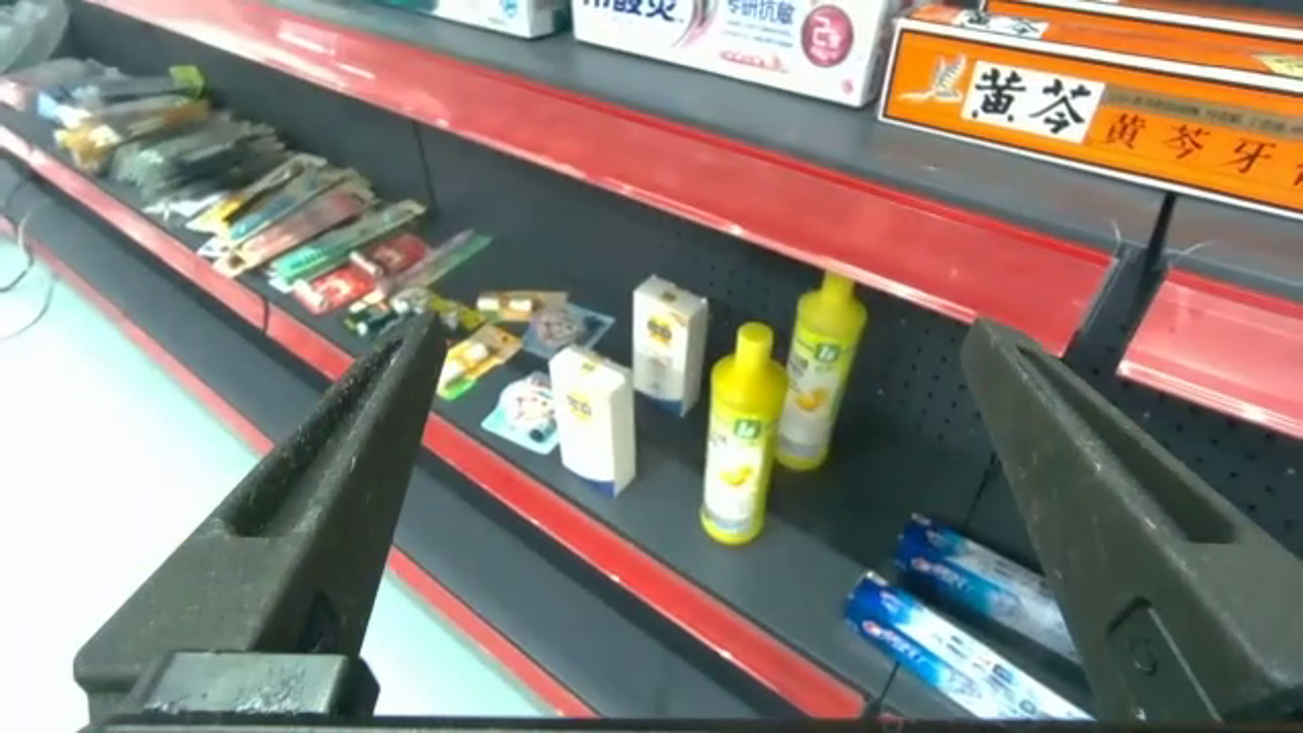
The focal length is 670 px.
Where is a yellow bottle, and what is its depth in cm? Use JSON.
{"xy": [748, 377], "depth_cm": 50.4}
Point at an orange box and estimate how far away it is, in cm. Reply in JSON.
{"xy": [1165, 113], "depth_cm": 26.2}
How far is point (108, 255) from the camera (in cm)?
143.6
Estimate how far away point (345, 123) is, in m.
1.05
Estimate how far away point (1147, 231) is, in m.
0.25
